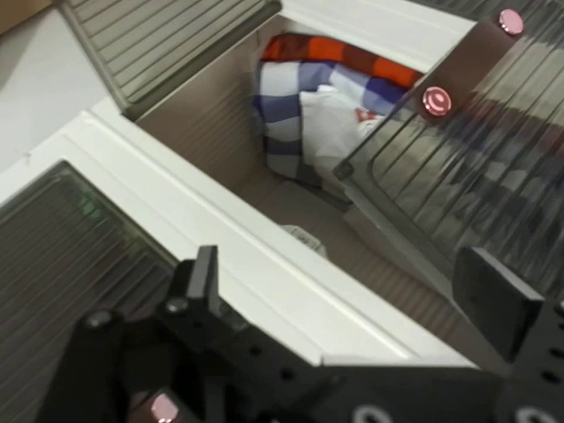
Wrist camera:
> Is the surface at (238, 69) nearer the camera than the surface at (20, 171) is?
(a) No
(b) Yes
(a)
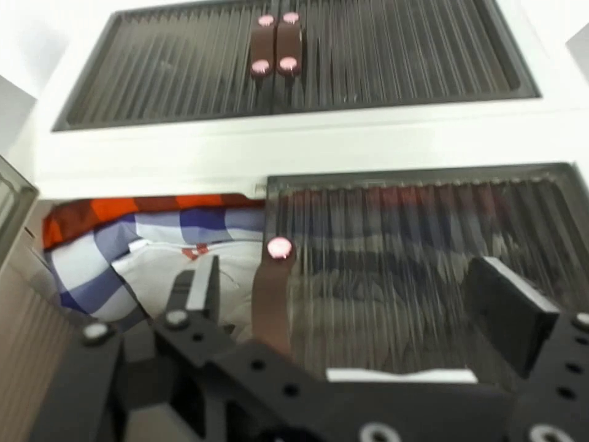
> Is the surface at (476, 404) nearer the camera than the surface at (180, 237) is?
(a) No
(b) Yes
(b)
